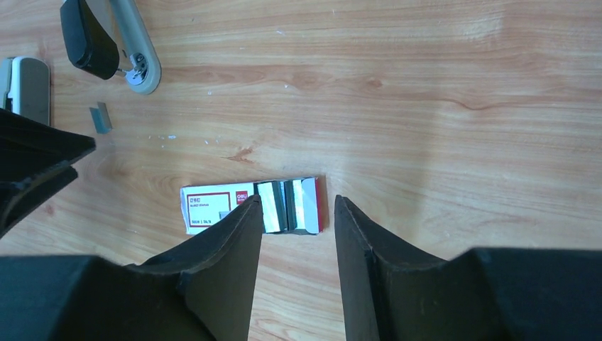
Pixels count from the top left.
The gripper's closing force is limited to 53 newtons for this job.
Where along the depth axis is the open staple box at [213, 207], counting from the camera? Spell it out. two hundred thirty-six millimetres
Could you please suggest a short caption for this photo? Gripper above a small box on wood
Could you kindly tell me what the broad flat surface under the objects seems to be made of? Wood, or a wood-look material
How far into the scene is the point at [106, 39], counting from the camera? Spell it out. two hundred thirty-one millimetres
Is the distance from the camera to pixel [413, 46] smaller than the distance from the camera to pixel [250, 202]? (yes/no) no
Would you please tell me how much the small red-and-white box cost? The photo can't tell me its price.
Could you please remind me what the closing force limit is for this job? The closing force limit is 53 newtons.
